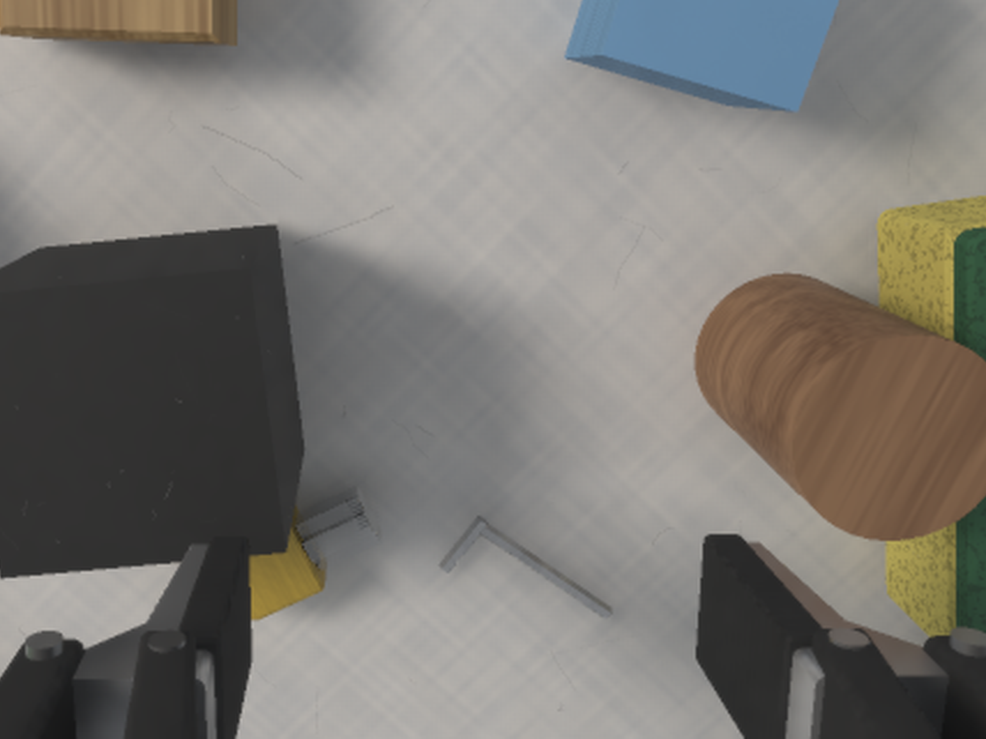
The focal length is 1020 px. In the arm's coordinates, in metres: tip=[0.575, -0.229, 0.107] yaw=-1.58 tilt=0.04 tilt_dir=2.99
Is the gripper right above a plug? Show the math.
Plug: pixel (312, 551)
Going straight down, the gripper lands at: (446, 455)
Gap right in the image ≈ -0.029 m
Gap up in the image ≈ -0.017 m
Image right, in the arm's axes = (cos(yaw), sin(yaw)) = (cos(-1.58), sin(-1.58)) = (-0.009, -1.000)
Image up, in the arm's axes = (-sin(yaw), cos(yaw)) = (1.000, -0.009)
Move = gap right × image right + gap up × image up = -0.029 × (-0.009, -1.000) + (-0.017) × (1.000, -0.009) = (-0.017, 0.029) m
Target = tip + move = (0.575, -0.229) + (-0.017, 0.029) = (0.558, -0.200) m
Distance to move = √((-0.017)² + 0.029²) = 0.034 m
Lined up (within 0.02 m)? 0.034 ≥ 0.02, so no
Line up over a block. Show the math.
Block: pixel (132, 399)
Going straight down, the gripper lands at: (446, 455)
Gap right in the image ≈ -0.056 m
Gap up in the image ≈ 0.029 m
Image right, in the arm's axes = (cos(yaw), sin(yaw)) = (cos(-1.58), sin(-1.58)) = (-0.009, -1.000)
Image up, in the arm's axes = (-sin(yaw), cos(yaw)) = (1.000, -0.009)
Move = gap right × image right + gap up × image up = -0.056 × (-0.009, -1.000) + 0.029 × (1.000, -0.009) = (0.030, 0.056) m
Target = tip + move = (0.575, -0.229) + (0.030, 0.056) = (0.605, -0.173) m
Distance to move = √(0.030² + 0.056²) = 0.064 m
Lined up before the move (within 0.02 m)? 0.064 ≥ 0.02, so no
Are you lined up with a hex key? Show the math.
Hex key: pixel (526, 560)
Going straight down, the gripper lands at: (446, 455)
Gap right in the image ≈ 0.018 m
Gap up in the image ≈ -0.024 m
Image right, in the arm's axes = (cos(yaw), sin(yaw)) = (cos(-1.58), sin(-1.58)) = (-0.009, -1.000)
Image up, in the arm's axes = (-sin(yaw), cos(yaw)) = (1.000, -0.009)
Move = gap right × image right + gap up × image up = 0.018 × (-0.009, -1.000) + (-0.024) × (1.000, -0.009) = (-0.024, -0.018) m
Target = tip + move = (0.575, -0.229) + (-0.024, -0.018) = (0.551, -0.247) m
Distance to move = √((-0.024)² + (-0.018)²) = 0.030 m
Lined up (within 0.02 m)? 0.030 ≥ 0.02, so no
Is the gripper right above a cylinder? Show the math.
Cylinder: pixel (855, 406)
Going straight down, the gripper lands at: (446, 455)
Gap right in the image ≈ 0.062 m
Gap up in the image ≈ 0.029 m
Image right, in the arm's axes = (cos(yaw), sin(yaw)) = (cos(-1.58), sin(-1.58)) = (-0.009, -1.000)
Image up, in the arm's axes = (-sin(yaw), cos(yaw)) = (1.000, -0.009)
Move = gap right × image right + gap up × image up = 0.062 × (-0.009, -1.000) + 0.029 × (1.000, -0.009) = (0.028, -0.062) m
Target = tip + move = (0.575, -0.229) + (0.028, -0.062) = (0.603, -0.291) m
Distance to move = √(0.028² + (-0.062)²) = 0.068 m
Lined up (within 0.02 m)? 0.068 ≥ 0.02, so no
